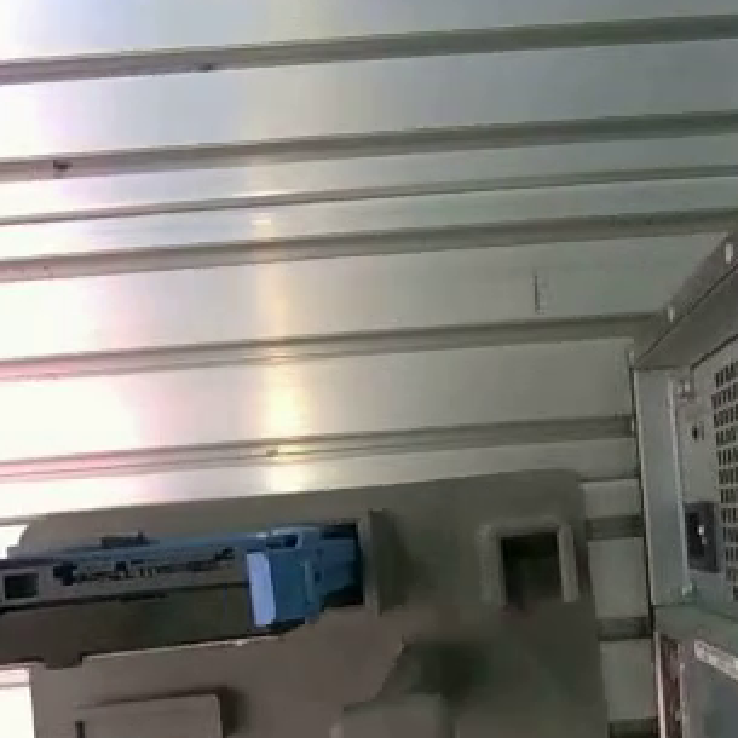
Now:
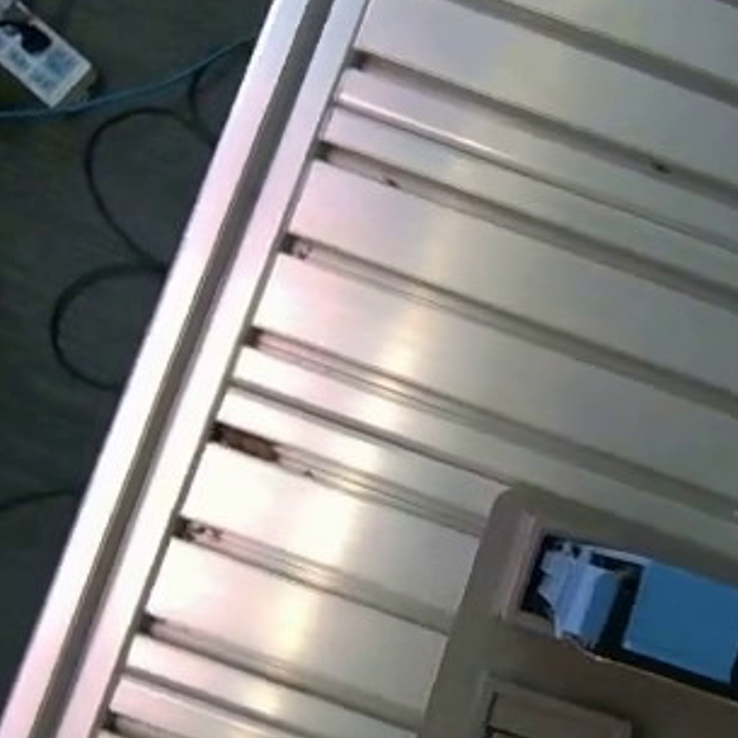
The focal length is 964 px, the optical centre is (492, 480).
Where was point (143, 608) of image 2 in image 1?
out of view
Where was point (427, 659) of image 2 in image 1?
[21, 716]
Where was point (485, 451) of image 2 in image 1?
[3, 500]
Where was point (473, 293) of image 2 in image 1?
out of view
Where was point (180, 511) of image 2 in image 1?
out of view
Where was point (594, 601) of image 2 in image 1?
out of view
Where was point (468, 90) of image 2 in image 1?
out of view
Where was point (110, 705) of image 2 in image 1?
out of view
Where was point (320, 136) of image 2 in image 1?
out of view
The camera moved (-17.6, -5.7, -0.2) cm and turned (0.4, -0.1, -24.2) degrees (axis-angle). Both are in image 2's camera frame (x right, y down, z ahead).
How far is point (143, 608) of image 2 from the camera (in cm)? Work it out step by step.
In image 1: out of view, so can't triangulate
Depth by eye ≈ 37.5 cm
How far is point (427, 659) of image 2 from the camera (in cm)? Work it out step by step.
In image 1: (21, 716)
Lens distortion: small
Corrected for the turn = (21, 716) rotated by (-0.4, 0.1, 24.2) degrees = (-34, 509)
Disparity in x = -34 - 427 = -461 px
Pixels from centre = -34 - 492 = -526 px
Depth = (focal length × move right - pixels from centre × move ahead) / disparity = (964 × (-17.6) - (-526) × (-0.2)) / (-461) = (-16966.4 - 105.2) / (-461) = -17071.6 / (-461) = 37.0 cm
